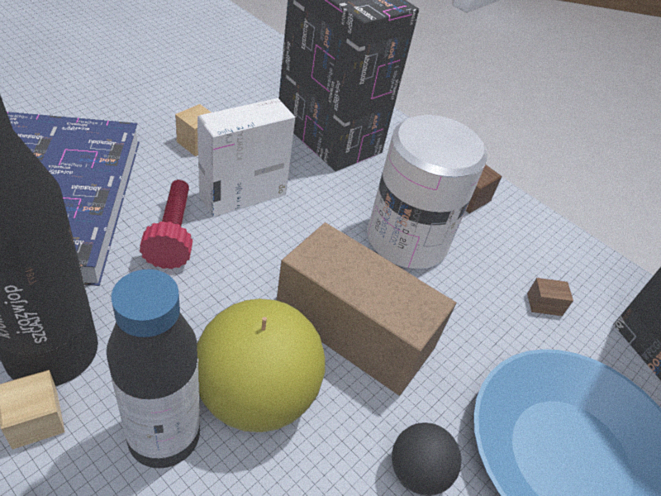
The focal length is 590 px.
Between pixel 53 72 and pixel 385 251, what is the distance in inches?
16.06

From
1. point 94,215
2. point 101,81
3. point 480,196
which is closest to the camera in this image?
point 94,215

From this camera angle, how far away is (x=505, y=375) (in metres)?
0.420

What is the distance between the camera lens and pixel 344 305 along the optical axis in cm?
39.7

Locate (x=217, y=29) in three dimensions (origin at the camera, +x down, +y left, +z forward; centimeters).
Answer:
(-27.2, 14.0, 73.6)

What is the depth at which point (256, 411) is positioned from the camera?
0.340 meters

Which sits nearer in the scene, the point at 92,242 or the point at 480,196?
the point at 92,242

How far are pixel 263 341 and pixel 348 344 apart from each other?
3.66 inches

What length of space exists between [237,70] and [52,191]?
0.414 meters

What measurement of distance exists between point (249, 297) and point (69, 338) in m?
0.137

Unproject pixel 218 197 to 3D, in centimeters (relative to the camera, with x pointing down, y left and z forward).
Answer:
(-4.2, 9.4, 49.9)

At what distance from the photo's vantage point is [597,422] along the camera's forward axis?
0.422 m

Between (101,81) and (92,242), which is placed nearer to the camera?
(92,242)

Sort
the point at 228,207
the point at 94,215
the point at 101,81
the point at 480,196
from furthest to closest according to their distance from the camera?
1. the point at 101,81
2. the point at 480,196
3. the point at 228,207
4. the point at 94,215

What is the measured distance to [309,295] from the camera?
0.415 meters

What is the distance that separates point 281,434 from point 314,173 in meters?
0.269

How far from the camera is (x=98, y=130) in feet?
1.756

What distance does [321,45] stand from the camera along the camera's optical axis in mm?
519

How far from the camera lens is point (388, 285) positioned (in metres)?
0.409

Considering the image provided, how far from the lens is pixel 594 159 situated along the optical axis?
2.196m

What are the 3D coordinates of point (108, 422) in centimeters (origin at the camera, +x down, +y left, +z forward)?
(11.0, 14.1, 37.5)

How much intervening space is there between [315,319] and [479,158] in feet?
0.558

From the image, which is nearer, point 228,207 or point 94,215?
point 94,215
